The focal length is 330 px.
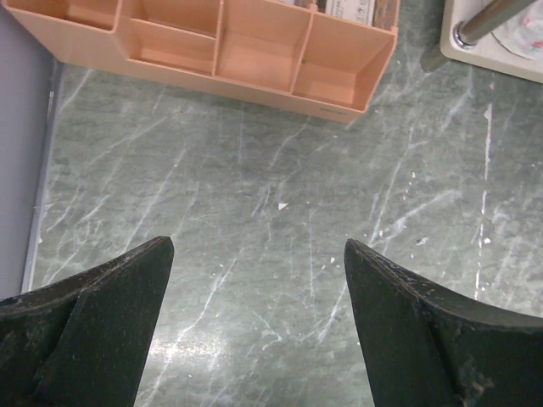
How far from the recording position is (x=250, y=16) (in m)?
0.316

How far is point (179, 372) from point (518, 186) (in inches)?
18.59

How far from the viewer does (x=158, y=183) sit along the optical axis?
0.355m

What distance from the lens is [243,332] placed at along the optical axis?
36.3 cm

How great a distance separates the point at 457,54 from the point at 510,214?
21.6cm

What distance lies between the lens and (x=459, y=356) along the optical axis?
0.212 feet

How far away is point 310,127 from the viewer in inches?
15.15

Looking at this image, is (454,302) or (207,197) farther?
(207,197)

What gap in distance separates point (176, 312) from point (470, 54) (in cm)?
41.8

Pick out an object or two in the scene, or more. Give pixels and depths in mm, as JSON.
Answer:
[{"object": "shelf", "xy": [501, 55], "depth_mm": 355}]

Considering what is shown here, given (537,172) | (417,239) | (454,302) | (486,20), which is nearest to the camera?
(454,302)

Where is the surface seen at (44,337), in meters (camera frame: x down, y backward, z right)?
(0.026, -0.064, -0.044)

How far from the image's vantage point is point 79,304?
76mm

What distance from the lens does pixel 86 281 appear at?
9.0 centimetres

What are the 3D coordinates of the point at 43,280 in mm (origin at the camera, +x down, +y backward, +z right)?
(76, -333, -230)

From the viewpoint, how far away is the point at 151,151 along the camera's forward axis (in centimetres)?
35.5

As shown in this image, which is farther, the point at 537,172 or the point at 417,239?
the point at 537,172

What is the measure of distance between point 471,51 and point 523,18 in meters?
0.047
